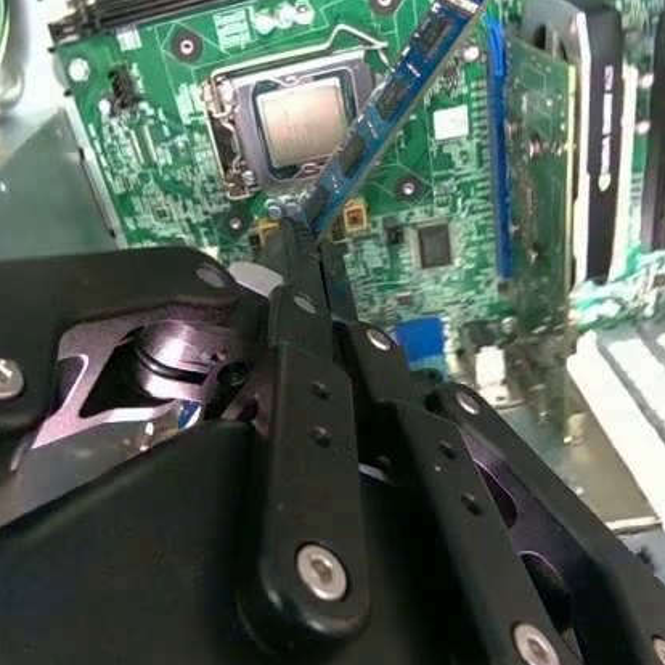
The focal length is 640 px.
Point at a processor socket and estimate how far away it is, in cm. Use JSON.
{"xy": [296, 124], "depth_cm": 25.0}
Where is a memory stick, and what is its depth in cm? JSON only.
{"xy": [392, 100], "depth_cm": 17.5}
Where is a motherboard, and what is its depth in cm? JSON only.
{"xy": [177, 66], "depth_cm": 24.5}
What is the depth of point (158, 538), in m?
0.07
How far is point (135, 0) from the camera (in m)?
0.23
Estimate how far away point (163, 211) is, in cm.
27.7
